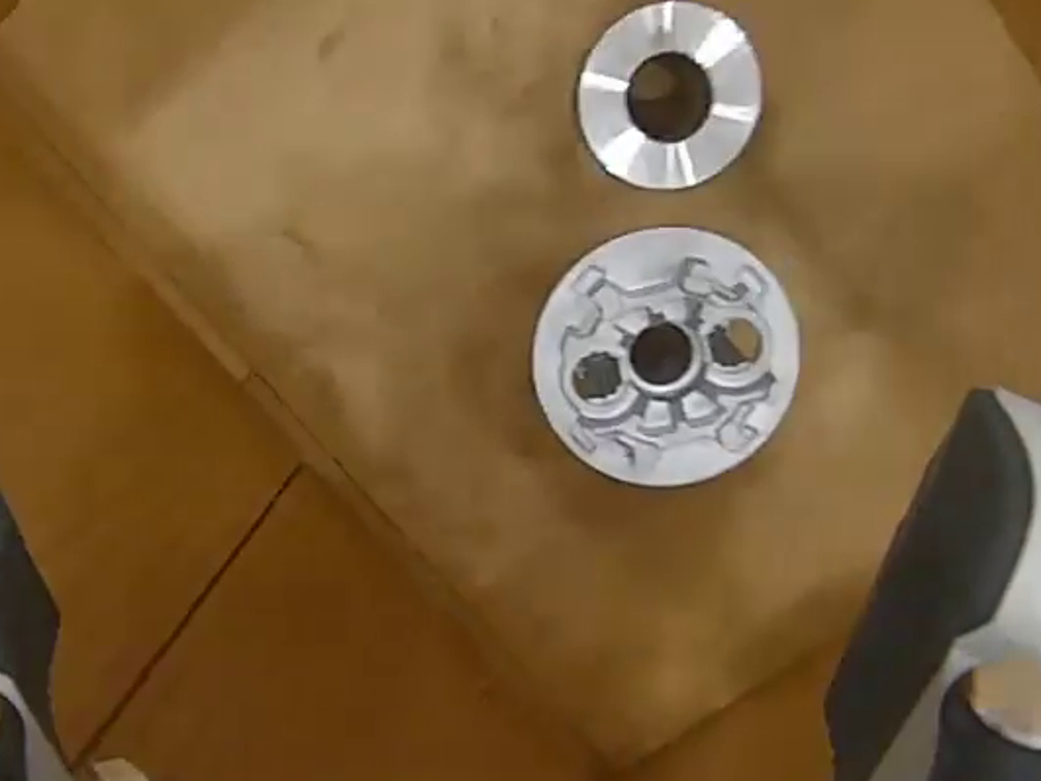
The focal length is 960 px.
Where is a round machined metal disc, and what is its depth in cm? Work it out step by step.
Pixel: (667, 85)
Opposite edges: (669, 0), (669, 189)
Size in pixels = 189 − 0 = 189 px
True size ≈ 3.9 cm
Depth = focal length × true size / size in pixels = 960 × 3.9 / 189 = 19.8 cm
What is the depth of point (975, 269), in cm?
25.3
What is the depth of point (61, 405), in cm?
20.4
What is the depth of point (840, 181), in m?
0.25
